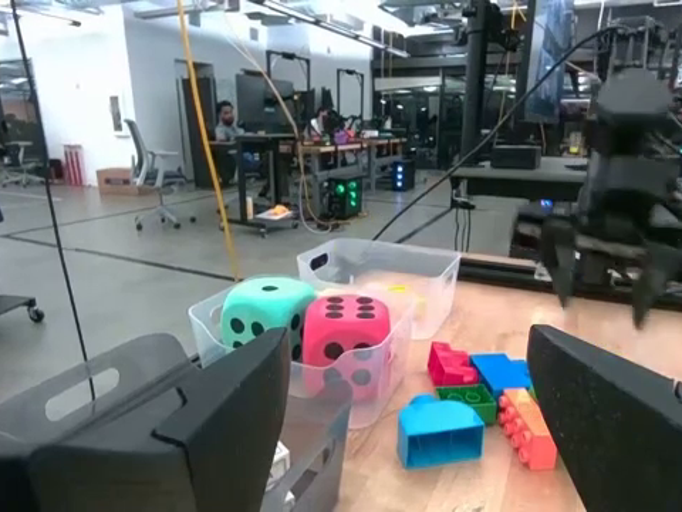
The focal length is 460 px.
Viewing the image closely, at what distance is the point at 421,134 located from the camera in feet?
18.384

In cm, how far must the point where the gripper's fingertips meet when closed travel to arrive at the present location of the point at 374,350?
27.7

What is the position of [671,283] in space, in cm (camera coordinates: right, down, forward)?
(31.9, 2.7, 42.5)

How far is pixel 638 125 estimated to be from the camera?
1.313 feet

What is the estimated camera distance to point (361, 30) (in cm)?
555.9

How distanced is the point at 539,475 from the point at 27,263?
4233 mm

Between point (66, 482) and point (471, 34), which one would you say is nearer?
point (66, 482)

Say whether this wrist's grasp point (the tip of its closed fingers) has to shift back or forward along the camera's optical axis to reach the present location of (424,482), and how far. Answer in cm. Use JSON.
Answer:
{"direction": "forward", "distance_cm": 22.1}

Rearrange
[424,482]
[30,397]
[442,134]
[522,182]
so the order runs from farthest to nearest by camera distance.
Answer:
[442,134], [522,182], [424,482], [30,397]

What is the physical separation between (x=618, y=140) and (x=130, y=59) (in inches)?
243.96

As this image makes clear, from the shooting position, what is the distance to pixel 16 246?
13.513 ft

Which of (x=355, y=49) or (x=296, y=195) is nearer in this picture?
(x=296, y=195)

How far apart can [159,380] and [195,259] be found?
3.439 m

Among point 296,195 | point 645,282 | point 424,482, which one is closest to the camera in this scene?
point 424,482

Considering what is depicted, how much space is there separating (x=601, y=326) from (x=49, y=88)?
7.164m

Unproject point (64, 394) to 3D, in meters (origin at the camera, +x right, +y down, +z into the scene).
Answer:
(-0.198, 0.100, 0.336)

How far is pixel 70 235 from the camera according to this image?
4.474m

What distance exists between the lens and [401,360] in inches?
17.98

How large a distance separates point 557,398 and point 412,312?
0.368 meters

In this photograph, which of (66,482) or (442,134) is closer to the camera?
(66,482)

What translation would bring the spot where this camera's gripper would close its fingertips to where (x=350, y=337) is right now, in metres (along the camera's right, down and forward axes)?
(-0.007, 0.050, 0.289)

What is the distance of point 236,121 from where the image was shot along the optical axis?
475.0cm

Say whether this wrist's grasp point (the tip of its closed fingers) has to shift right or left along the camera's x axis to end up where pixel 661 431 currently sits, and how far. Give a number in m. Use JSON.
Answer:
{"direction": "right", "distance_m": 0.030}

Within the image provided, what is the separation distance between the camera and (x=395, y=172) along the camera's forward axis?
18.205 ft

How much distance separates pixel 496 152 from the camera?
1.124 meters

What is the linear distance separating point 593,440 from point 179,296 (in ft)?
10.125

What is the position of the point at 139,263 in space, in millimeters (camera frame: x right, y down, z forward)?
(-1557, 61, 3640)
